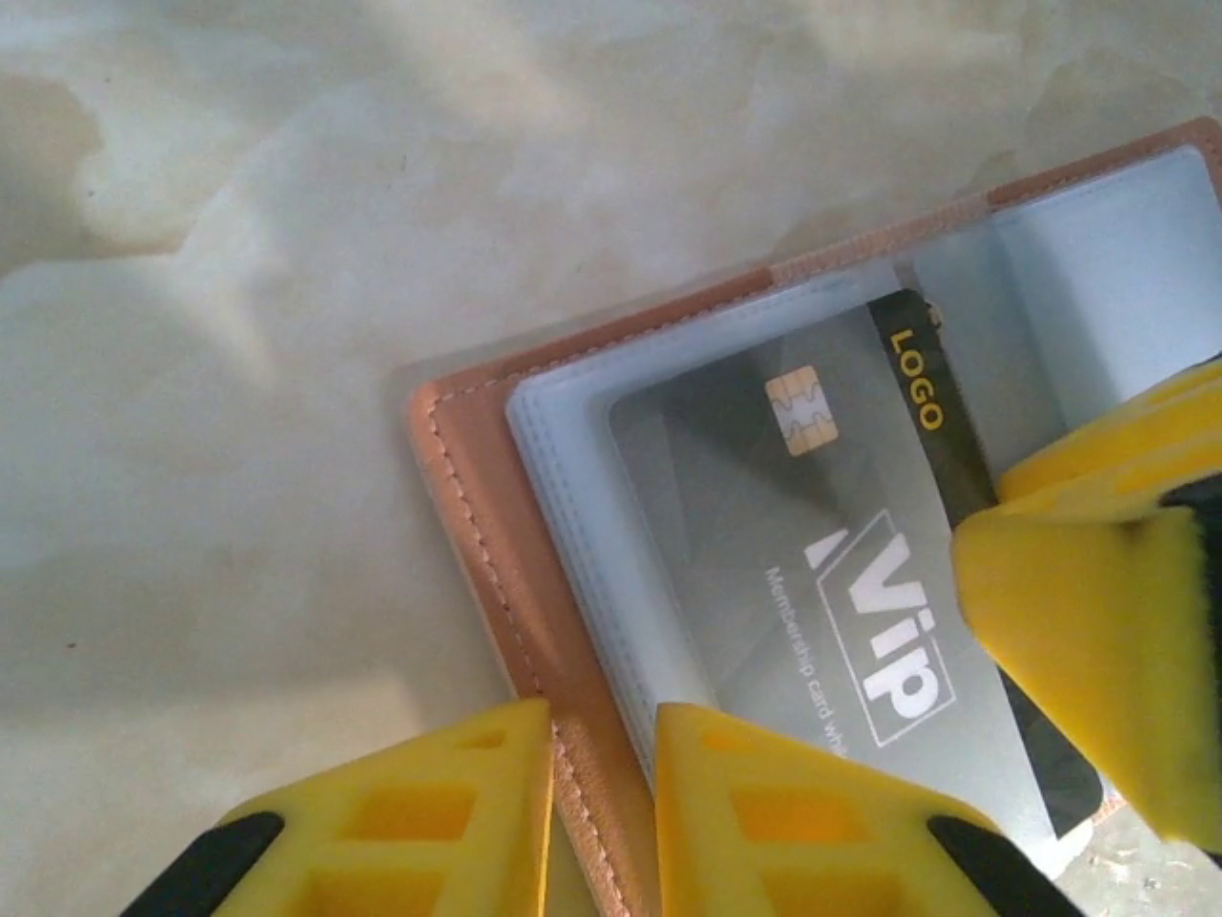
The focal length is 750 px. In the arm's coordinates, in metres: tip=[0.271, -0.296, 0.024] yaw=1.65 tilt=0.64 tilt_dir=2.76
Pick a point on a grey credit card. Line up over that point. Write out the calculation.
Grey credit card: pixel (841, 554)
Spot straight below the gripper: (594, 731)
Error right in the picture: about 0.034 m
Error up in the picture: about 0.023 m
Picture right, in the arm's axes = (cos(yaw), sin(yaw)) = (cos(1.65), sin(1.65)) = (-0.079, 0.997)
Picture up, in the arm's axes = (-sin(yaw), cos(yaw)) = (-0.997, -0.079)
Move = error right * picture right + error up * picture up = 0.034 * (-0.079, 0.997) + 0.023 * (-0.997, -0.079) = (-0.026, 0.032) m
Goal = tip + move = (0.271, -0.296) + (-0.026, 0.032) = (0.245, -0.264) m
Distance to move = sqrt((-0.026)^2 + 0.032^2) = 0.041 m
Lined up already (within 0.02 m)? 0.041 >= 0.02, so no
